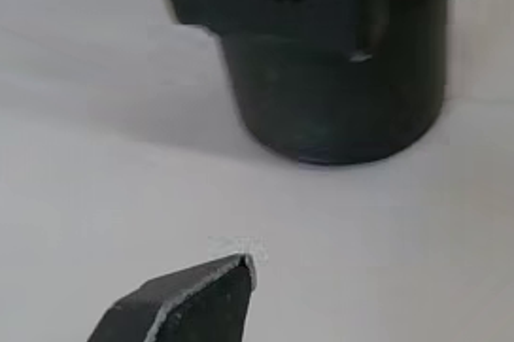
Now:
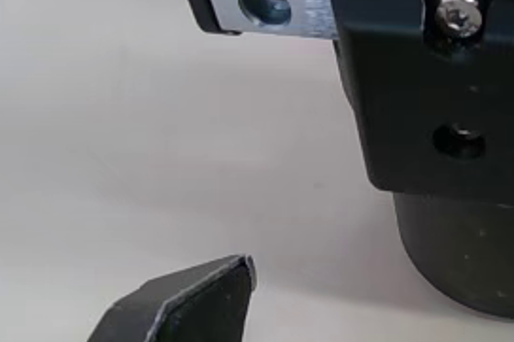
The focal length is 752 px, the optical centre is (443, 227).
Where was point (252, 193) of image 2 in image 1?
[123, 70]
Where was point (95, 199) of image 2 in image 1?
out of view
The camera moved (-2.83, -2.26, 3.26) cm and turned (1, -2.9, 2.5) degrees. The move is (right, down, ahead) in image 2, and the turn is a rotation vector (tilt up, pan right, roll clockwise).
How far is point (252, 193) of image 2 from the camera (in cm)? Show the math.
In image 1: (123, 70)
Lens distortion: small
Without the rotation = (123, 70) rotated by (-1, 2.9, -2.5) degrees = (162, 100)
Shift in y = 100 - 193 = -93 px
Pixels from centre = 100 - 227 = -127 px
Depth = (focal length * move down - pixels from centre * move ahead) / shift = (752 * (-2.26) - (-127) * 3.26) / (-93) = (-1699.52 - (-414.02)) / (-93) = -1285.5 / (-93) = 13.8 cm
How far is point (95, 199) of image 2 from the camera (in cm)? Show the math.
In image 1: out of view, so can't triangulate
Depth by eye ~ 13.7 cm
